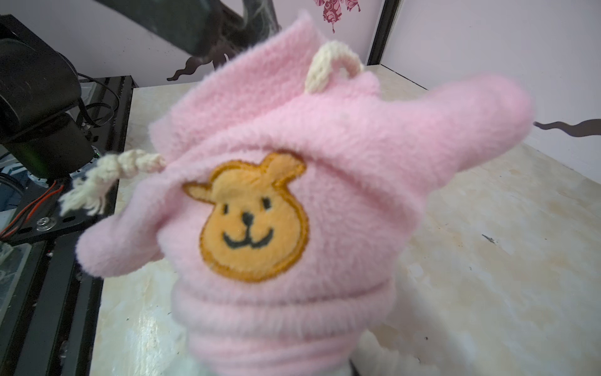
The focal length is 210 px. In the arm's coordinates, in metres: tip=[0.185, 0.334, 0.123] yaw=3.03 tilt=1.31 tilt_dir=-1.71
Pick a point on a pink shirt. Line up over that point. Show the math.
Pink shirt: pixel (293, 163)
Going straight down, the gripper lands at: (289, 298)
Error right in the picture ≈ -0.005 m
Error up in the picture ≈ 0.006 m
Picture right, in the arm's axes = (cos(yaw), sin(yaw)) = (cos(3.03), sin(3.03)) = (-0.994, 0.111)
Picture up, in the arm's axes = (-sin(yaw), cos(yaw)) = (-0.111, -0.994)
Move = error right · picture right + error up · picture up = -0.005 · (-0.994, 0.111) + 0.006 · (-0.111, -0.994) = (0.004, -0.007) m
Goal = tip + move = (0.185, 0.334) + (0.004, -0.007) = (0.189, 0.327) m
Distance to move = √(0.004² + (-0.007)²) = 0.008 m
Lined up before the move (within 0.02 m)? 0.008 < 0.02, so yes
